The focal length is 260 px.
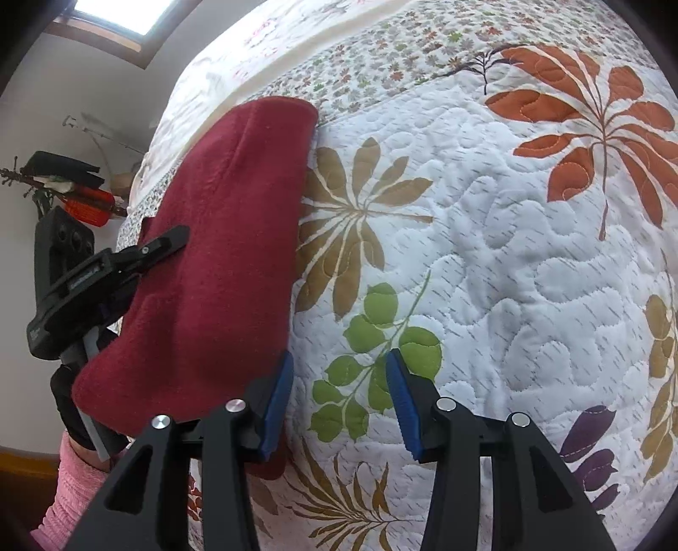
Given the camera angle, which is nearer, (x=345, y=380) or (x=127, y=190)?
(x=345, y=380)

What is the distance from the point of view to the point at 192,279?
151 millimetres

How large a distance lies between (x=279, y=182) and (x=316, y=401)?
151 millimetres

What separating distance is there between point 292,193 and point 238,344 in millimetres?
109

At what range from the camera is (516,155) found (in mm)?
102

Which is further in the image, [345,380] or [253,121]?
[253,121]

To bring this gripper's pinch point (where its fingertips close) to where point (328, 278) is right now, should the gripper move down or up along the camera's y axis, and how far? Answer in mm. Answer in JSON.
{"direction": "up", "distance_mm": 43}

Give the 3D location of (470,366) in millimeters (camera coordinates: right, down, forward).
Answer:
(61, 37, 108)

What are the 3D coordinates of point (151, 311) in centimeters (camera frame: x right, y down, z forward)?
(-12.6, 1.6, 14.2)

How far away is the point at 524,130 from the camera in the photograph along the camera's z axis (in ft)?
0.33

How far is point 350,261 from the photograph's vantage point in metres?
0.16

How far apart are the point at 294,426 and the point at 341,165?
0.632ft

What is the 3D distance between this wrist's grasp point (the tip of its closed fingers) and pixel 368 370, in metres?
0.02

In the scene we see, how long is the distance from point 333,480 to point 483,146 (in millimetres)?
218

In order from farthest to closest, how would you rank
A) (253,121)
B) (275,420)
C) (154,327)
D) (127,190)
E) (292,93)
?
(127,190), (292,93), (253,121), (154,327), (275,420)

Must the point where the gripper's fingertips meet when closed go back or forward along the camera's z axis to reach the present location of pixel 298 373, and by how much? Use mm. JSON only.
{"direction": "forward", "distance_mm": 36}

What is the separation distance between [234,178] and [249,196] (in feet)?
0.07

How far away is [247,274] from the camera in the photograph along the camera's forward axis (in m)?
0.15

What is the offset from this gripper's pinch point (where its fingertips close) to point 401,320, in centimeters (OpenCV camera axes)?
(3.2, -1.9, 0.7)

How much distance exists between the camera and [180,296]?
0.492ft

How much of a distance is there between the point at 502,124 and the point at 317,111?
18.0cm

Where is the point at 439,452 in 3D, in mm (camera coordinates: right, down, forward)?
(30, 49, 63)

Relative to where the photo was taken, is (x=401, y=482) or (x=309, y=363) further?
(x=309, y=363)

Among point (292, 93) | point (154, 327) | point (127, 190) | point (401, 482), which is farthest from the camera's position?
point (127, 190)

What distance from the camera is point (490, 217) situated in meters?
0.11

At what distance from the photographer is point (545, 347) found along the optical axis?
3.27 inches

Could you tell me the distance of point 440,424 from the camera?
70 millimetres
